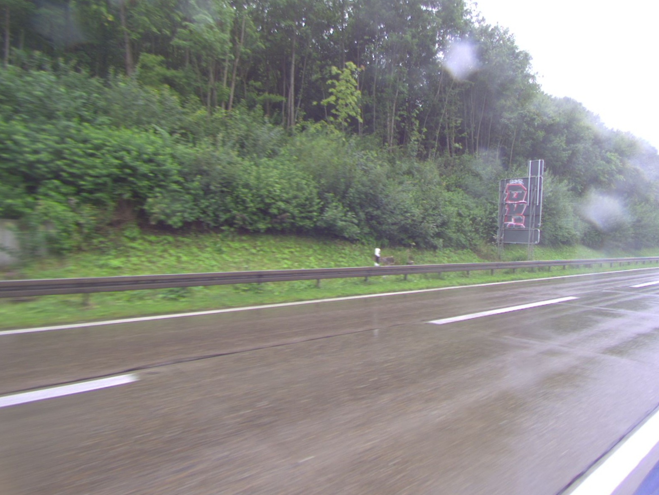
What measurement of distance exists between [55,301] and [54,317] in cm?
77

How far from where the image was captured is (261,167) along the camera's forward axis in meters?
17.2

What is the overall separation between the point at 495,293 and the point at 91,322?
10752mm

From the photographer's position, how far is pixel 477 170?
31457 mm

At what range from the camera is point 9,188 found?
40.1 ft

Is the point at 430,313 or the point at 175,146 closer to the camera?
the point at 430,313

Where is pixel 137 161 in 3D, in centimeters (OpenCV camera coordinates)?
(-595, -257, 1326)

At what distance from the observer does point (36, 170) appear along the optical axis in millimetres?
12263

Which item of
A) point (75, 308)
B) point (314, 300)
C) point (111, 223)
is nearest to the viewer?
point (75, 308)

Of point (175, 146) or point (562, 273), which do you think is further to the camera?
point (562, 273)

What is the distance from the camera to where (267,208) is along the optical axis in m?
16.7

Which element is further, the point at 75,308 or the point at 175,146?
the point at 175,146

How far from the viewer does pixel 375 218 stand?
2037cm

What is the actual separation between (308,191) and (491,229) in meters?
14.6

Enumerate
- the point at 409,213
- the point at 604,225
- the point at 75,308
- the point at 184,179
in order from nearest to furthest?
the point at 75,308 < the point at 184,179 < the point at 409,213 < the point at 604,225

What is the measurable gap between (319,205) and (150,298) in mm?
9451

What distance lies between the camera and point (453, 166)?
99.8 ft

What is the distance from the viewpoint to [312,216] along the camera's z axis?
17897 mm

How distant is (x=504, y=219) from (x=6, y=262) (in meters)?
23.4

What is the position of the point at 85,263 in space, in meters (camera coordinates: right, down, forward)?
(-6.64, 0.42, 11.69)

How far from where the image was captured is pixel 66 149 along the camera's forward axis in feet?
41.9

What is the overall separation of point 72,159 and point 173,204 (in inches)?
122

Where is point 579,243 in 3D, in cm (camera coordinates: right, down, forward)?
(2165, -37, 3562)
